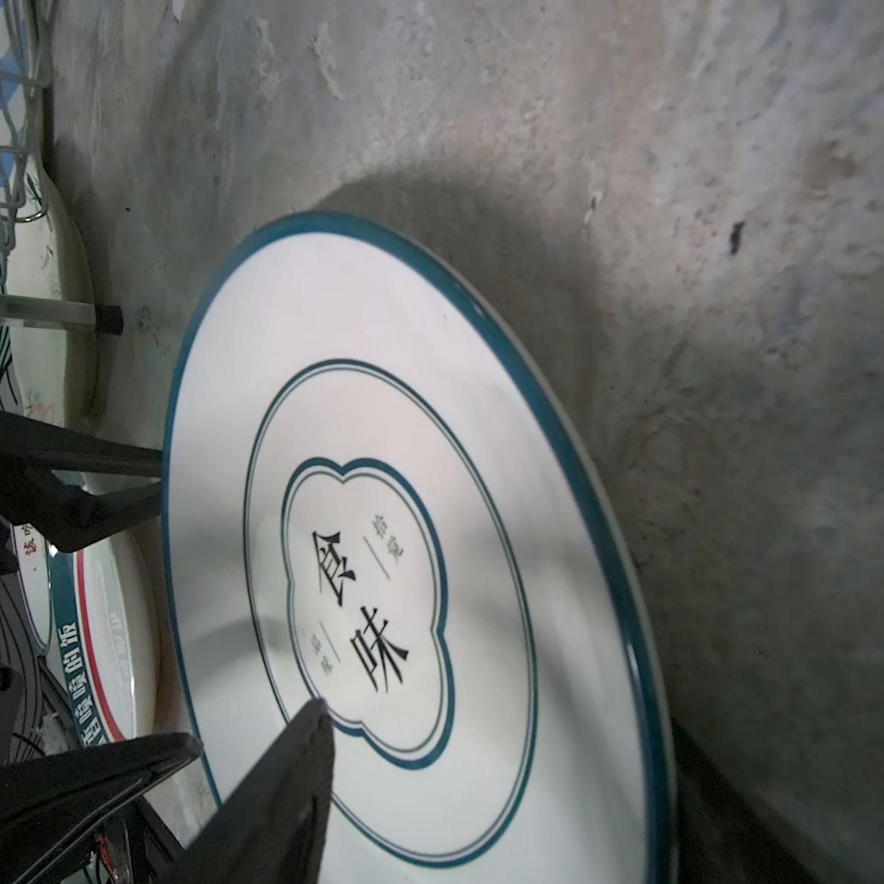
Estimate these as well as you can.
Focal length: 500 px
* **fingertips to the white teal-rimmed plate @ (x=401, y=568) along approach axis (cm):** 4.1
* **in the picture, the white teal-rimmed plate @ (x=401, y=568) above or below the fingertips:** above
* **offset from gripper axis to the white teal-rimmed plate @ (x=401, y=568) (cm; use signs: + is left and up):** [+1.9, +0.0]
